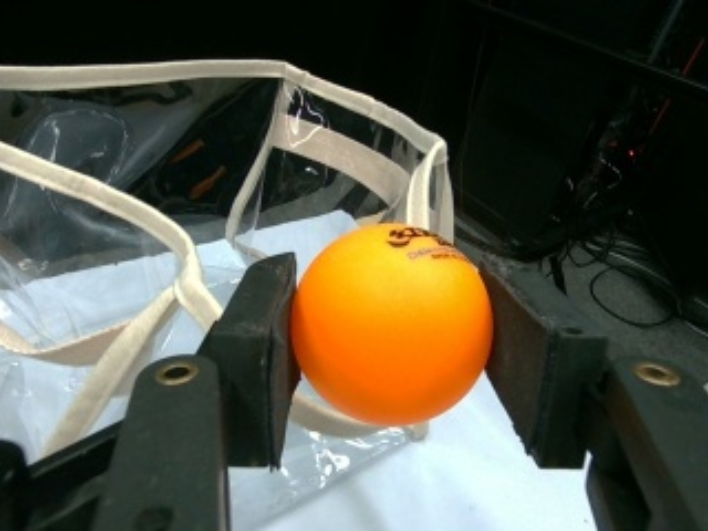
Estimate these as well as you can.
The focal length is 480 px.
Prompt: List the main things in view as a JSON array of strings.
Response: ["orange ball", "black gripper", "clear plastic bag with beige trim", "white surface", "black cables"]

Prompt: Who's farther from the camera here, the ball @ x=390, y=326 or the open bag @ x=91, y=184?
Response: the open bag

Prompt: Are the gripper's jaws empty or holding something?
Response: holding something

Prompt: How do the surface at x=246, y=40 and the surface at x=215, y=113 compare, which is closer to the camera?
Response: the surface at x=215, y=113

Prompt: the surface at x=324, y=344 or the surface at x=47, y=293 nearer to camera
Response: the surface at x=324, y=344

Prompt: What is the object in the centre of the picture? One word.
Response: ball

